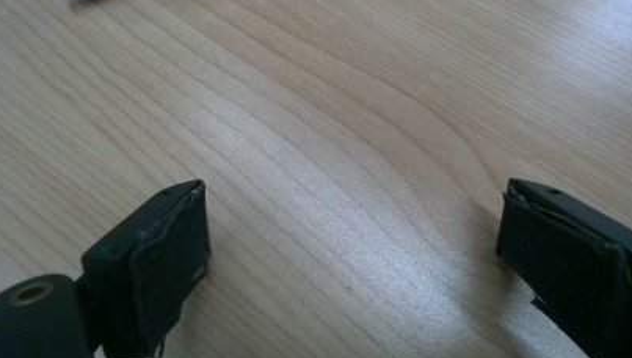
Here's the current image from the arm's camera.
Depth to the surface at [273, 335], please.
9.3 cm
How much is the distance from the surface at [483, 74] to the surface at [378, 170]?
5.7 cm
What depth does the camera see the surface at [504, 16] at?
13.7 cm
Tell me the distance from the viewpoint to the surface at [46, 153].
11.9 cm
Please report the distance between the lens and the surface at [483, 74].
12.5 cm
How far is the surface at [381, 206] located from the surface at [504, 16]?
9.9 cm
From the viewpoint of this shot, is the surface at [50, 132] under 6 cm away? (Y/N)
N
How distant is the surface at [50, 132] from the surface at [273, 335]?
10.6 cm
